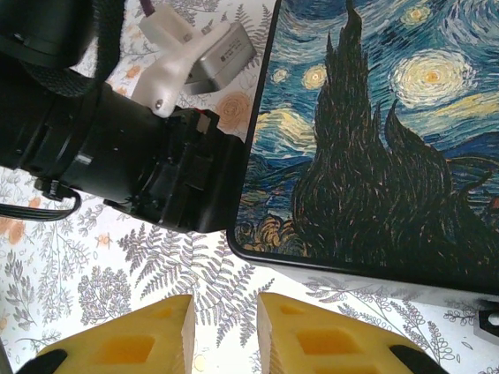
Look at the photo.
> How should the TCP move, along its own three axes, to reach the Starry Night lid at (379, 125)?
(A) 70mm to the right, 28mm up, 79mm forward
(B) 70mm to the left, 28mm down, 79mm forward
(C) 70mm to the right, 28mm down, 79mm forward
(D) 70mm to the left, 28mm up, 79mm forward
A
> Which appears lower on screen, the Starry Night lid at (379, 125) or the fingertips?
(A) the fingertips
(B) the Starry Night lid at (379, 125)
A
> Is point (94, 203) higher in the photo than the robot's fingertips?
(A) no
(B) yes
B
